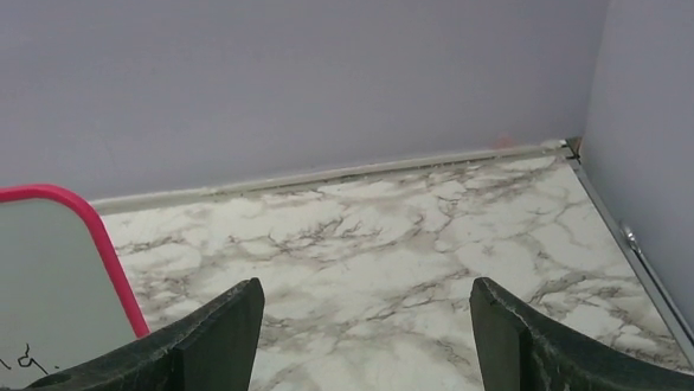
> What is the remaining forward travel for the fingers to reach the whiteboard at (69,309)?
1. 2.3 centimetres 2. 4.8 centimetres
2. 4.8 centimetres
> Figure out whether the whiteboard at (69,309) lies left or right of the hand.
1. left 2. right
1. left
